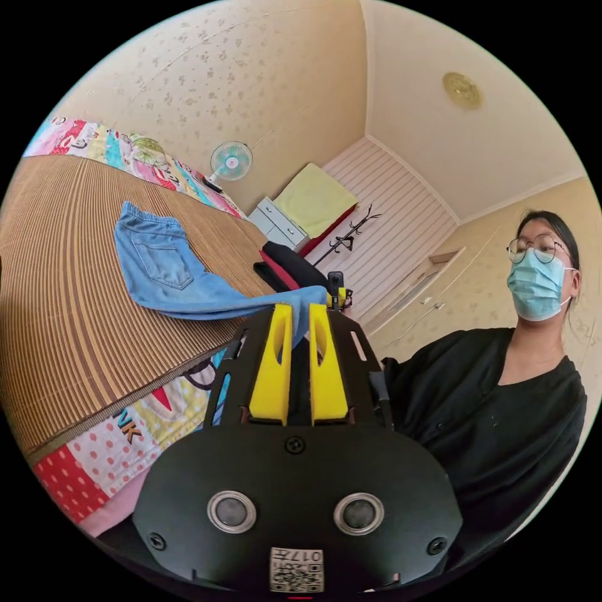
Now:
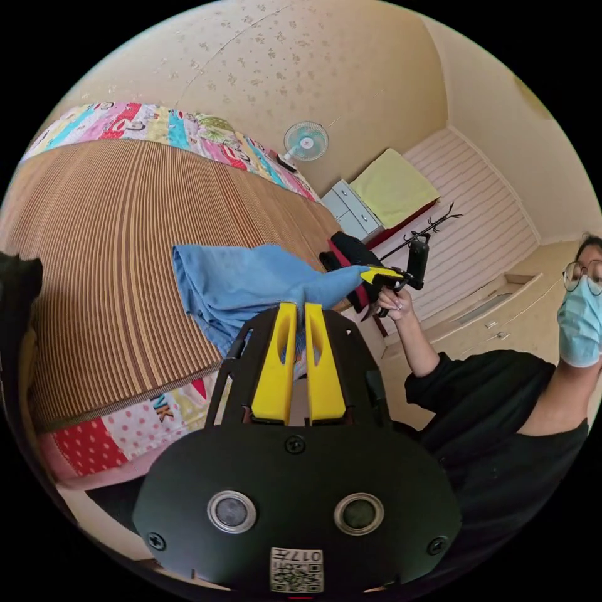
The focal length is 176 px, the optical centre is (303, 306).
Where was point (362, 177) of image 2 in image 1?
[285, 193]
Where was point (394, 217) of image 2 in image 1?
[319, 227]
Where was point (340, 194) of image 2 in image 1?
[265, 211]
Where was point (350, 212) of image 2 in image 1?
[277, 227]
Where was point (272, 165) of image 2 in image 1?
[199, 186]
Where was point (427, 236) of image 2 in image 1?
[351, 239]
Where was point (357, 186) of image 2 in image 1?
[281, 202]
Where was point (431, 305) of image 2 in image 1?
[367, 299]
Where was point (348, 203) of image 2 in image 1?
[274, 219]
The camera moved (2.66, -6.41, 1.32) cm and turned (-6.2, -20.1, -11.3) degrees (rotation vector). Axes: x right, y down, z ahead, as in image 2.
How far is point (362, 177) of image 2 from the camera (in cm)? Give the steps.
Same point in image 1: (285, 193)
Lens distortion: too large to triangulate
Depth by eye ≈ 206.9 cm
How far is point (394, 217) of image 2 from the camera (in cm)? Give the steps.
Same point in image 1: (319, 227)
Lens distortion: too large to triangulate
Depth by eye ≈ 203.9 cm
